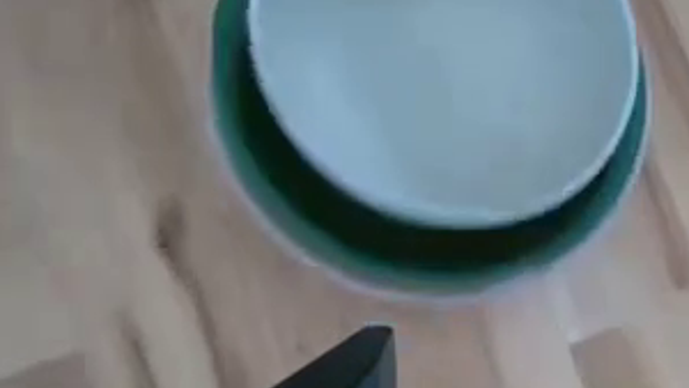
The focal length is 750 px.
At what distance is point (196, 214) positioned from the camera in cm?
38.5

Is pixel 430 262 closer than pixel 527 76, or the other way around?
pixel 430 262

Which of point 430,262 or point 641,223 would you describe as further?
point 641,223

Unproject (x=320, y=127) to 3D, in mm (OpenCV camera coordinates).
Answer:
(-7, -24, 284)

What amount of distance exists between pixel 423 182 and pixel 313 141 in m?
0.043

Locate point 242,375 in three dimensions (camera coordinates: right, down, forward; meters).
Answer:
(-0.047, 0.087, 0.367)

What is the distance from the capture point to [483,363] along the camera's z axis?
0.367 metres

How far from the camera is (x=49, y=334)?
371mm

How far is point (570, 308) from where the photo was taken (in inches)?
14.73

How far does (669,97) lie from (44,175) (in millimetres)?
327

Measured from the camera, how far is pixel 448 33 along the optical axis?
0.307m

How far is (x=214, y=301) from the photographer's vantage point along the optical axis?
375 mm

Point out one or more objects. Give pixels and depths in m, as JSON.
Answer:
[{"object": "white bowl", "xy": [439, 33], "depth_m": 0.307}]

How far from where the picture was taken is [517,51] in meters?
0.301

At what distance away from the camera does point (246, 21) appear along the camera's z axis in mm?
282

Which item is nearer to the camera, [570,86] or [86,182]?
[570,86]

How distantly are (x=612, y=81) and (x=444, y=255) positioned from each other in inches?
3.60

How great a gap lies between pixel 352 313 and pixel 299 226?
104mm
